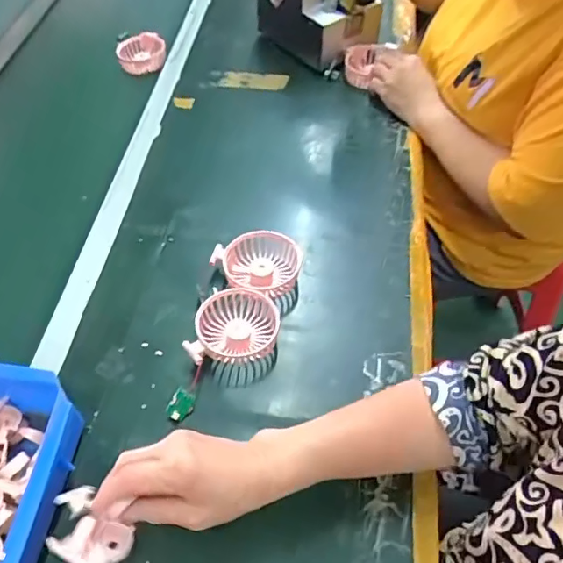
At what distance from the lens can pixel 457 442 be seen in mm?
423

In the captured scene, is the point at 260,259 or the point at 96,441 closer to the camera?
the point at 96,441

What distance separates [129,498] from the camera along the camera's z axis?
0.379 meters

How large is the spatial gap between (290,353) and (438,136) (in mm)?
425

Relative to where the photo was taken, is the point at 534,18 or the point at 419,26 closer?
the point at 534,18

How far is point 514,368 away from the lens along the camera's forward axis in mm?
395

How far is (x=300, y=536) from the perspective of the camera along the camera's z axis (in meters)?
0.441

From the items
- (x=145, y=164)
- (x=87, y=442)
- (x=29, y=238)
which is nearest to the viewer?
(x=87, y=442)

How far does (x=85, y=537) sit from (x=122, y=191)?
502 mm

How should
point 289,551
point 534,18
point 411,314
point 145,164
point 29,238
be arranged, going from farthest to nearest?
1. point 29,238
2. point 145,164
3. point 534,18
4. point 411,314
5. point 289,551

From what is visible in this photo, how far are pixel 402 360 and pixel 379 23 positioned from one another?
594mm

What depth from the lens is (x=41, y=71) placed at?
1.630 metres

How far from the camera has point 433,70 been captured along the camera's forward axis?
791 mm

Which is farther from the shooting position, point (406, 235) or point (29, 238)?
point (29, 238)

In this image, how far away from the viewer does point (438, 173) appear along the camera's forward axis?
81.0 centimetres

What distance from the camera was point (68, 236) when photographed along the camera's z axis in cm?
217.2

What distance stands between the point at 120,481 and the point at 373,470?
0.210 meters

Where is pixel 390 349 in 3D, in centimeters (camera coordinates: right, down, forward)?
(11.6, 7.5, 56.8)

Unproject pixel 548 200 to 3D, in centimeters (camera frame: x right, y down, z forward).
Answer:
(31.4, -9.3, 66.0)

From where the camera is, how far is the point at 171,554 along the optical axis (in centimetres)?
42.3

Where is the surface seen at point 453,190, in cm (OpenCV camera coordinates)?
(25.1, -13.1, 80.7)

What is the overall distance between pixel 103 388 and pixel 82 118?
1553 millimetres

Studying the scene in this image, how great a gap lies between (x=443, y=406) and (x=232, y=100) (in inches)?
24.14
